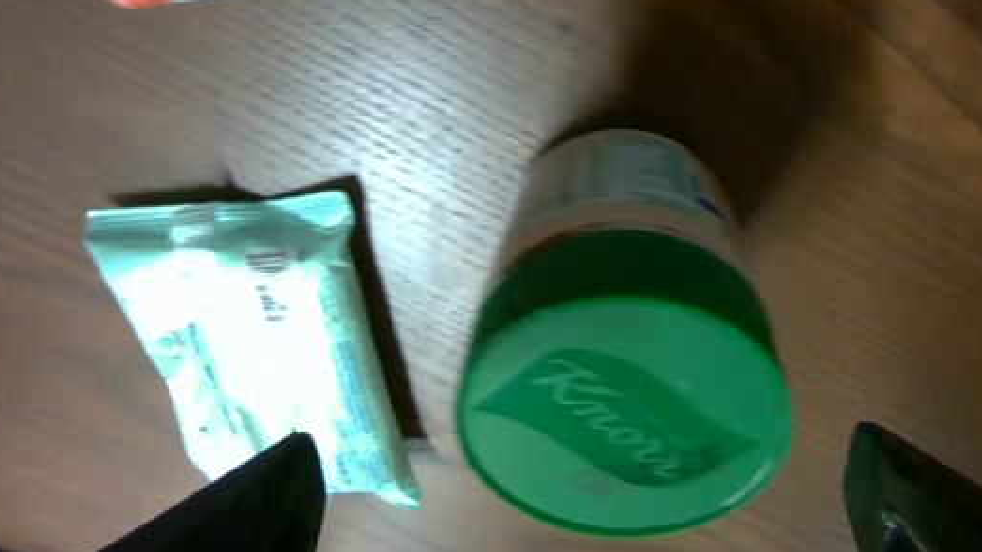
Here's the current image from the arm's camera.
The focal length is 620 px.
[request] Quick check: fingertips to the green lid, along the approach axis, how far? In centimeters, please. Roughly is fine.
[reply] 2 centimetres
[request] What about the mint-green soft plastic pack, within 31 centimetres of the jaw tips?
(A) No
(B) Yes
[reply] (B)
[request] So is the green lid left of the fingers, or right of them?
(A) left
(B) right
[reply] (B)
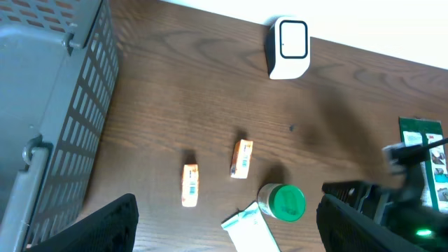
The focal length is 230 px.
[request] Quick check: fingertips to the green lid, along the approach axis, how far?
(A) 24 centimetres
(B) 15 centimetres
[reply] (A)
[request] So is the green lid left of the fingers, or right of them?
(A) left
(B) right
[reply] (B)
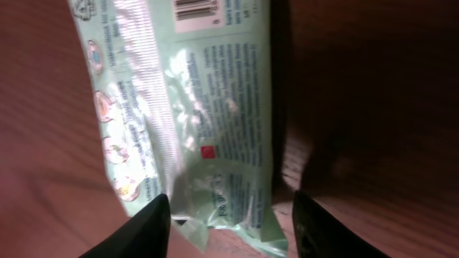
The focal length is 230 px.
[request] So is the thin green plastic packet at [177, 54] left of the fingers, or right of them?
(A) right
(B) left
[reply] (B)
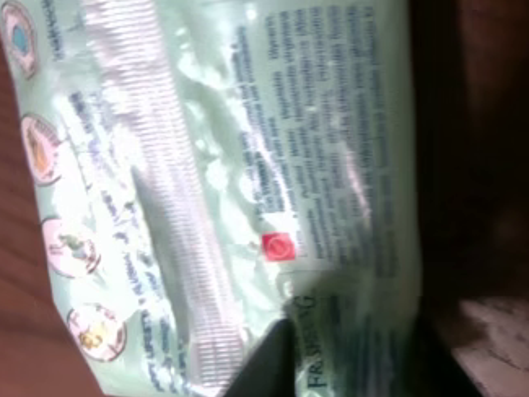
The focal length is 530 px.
[request] So is the thin green plastic packet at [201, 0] left of the fingers, or right of them?
(A) left
(B) right
[reply] (A)
